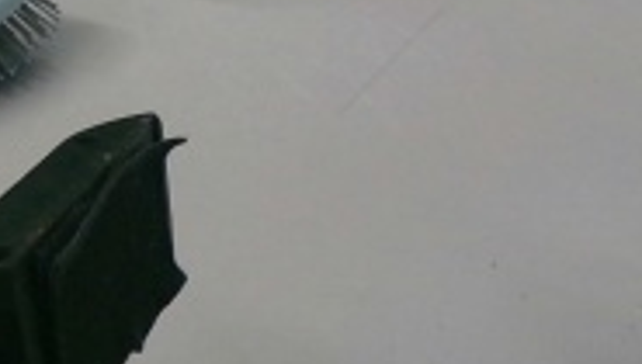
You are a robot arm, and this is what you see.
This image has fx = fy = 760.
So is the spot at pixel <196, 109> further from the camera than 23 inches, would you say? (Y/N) N
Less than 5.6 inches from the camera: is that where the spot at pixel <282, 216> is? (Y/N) N
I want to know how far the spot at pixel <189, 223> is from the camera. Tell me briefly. Roughly 9.0 inches.
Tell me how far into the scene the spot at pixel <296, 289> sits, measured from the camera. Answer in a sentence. Its depth is about 7.9 inches.
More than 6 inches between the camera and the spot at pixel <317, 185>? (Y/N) Y
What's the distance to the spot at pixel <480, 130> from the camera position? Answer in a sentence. It's about 9.2 inches away.
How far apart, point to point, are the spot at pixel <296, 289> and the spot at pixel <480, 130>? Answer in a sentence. It's about 3.1 inches.
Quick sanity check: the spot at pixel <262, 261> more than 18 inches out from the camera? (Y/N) N
